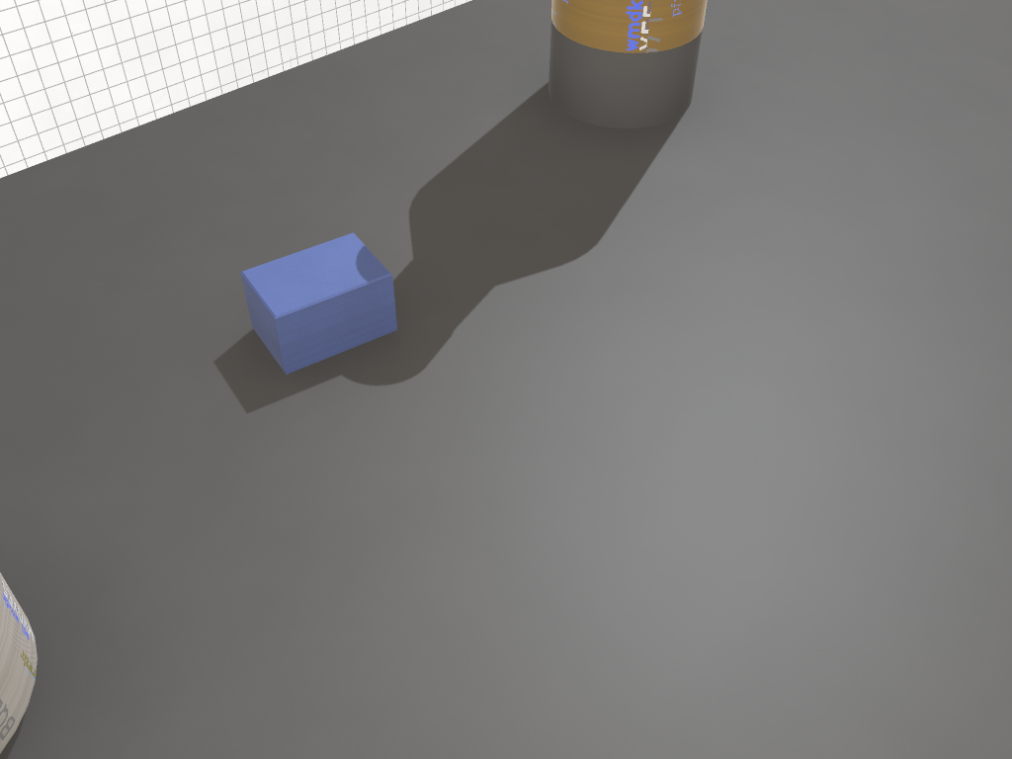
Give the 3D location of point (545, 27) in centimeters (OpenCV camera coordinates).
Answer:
(2.3, -20.8, 58.0)

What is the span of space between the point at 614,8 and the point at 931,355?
21.3 cm

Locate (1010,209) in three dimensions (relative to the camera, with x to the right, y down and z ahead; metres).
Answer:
(0.229, -0.077, 0.447)

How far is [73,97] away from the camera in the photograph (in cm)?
67.0

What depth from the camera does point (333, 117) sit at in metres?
0.502

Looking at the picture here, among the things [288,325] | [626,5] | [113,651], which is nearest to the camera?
[113,651]

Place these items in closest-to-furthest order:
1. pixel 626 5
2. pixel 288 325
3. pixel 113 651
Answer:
pixel 113 651, pixel 288 325, pixel 626 5

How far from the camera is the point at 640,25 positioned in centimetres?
45.9

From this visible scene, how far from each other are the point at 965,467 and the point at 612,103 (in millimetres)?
249

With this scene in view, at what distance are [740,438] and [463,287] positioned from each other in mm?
130

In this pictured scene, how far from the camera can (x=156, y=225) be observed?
17.00 inches

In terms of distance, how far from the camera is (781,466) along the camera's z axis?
1.096ft

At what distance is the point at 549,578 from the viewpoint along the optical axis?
30.1 centimetres

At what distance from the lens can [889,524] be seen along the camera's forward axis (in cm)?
31.7

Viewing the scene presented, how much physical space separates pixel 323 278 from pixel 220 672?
0.147 meters

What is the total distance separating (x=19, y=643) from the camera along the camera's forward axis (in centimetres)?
26.0

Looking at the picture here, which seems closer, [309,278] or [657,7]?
[309,278]

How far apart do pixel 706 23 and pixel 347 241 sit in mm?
318

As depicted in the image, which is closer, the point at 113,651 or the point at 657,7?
the point at 113,651

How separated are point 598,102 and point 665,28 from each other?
48 mm

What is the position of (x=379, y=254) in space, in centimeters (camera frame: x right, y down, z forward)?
(-5.4, -5.3, 41.8)

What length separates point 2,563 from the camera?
0.993 feet
